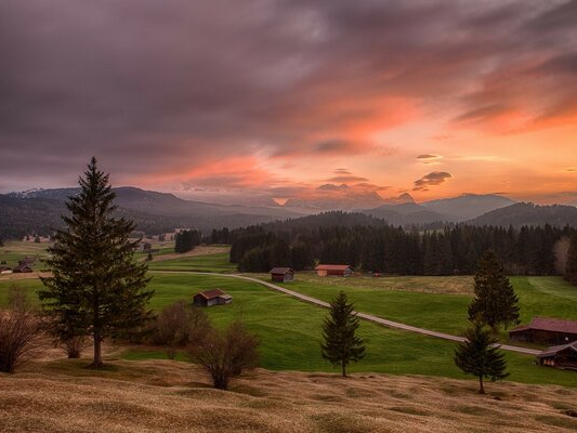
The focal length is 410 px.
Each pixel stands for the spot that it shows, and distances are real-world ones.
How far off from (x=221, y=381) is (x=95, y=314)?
521 inches

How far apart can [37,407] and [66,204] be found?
19634mm

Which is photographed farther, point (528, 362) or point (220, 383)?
point (528, 362)

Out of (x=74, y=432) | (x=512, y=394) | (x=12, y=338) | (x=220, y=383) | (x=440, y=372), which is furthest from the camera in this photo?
(x=440, y=372)

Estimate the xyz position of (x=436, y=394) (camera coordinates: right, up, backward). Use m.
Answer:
(16.39, -19.68, -44.59)

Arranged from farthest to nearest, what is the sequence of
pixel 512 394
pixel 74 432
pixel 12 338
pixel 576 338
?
pixel 576 338 → pixel 512 394 → pixel 12 338 → pixel 74 432

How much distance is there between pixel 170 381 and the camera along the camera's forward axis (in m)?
38.9

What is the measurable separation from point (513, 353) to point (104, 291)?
218ft

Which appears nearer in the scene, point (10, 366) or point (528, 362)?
point (10, 366)

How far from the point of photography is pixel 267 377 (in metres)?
48.7

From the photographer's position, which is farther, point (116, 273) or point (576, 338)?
point (576, 338)

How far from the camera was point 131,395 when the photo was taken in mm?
26659

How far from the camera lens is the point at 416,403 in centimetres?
3875

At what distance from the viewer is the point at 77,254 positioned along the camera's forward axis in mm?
37419

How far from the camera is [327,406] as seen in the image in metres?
32.0

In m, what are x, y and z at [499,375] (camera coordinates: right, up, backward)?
(25.21, -18.95, -48.05)

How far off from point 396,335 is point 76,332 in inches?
2262

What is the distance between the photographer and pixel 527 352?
230 ft

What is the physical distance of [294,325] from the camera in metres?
78.9

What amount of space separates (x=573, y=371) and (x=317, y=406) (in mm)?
50863

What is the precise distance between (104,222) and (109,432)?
23739mm

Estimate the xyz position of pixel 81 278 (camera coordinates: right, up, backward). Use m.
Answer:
(-18.74, -5.66, -37.41)

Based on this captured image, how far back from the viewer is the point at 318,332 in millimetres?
75755
